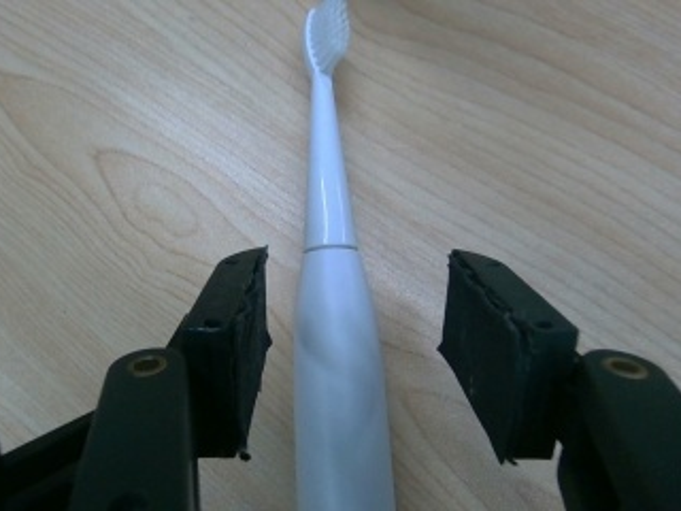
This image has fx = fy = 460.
**Question:** Tell me which of the spot at pixel (211, 480) and the spot at pixel (424, 99) is more distant from the lens. Tell me briefly.
**Answer:** Looks like the spot at pixel (424, 99).

**Question:** the spot at pixel (473, 213) further than 9 inches from cam
Reply YES or NO.
**Answer:** NO.

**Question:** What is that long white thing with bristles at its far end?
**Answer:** A toothbrush

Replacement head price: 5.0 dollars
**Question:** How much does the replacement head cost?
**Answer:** The replacement head costs 5.0 dollars.

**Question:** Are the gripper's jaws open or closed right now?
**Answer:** The gripper is open.

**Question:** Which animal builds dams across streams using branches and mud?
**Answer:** The beaver

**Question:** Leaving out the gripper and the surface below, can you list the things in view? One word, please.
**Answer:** Toothbrush

